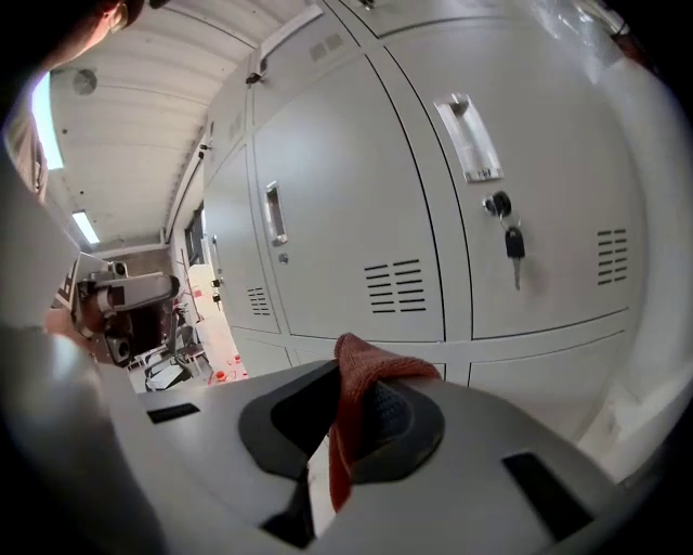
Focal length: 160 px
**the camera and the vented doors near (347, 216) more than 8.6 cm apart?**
yes

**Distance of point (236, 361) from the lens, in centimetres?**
about 118.9 cm

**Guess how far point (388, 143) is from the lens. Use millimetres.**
about 155 mm

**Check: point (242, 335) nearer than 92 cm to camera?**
yes

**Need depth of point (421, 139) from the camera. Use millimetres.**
about 138 mm

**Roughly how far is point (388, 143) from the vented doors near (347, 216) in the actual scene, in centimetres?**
about 10.1 cm

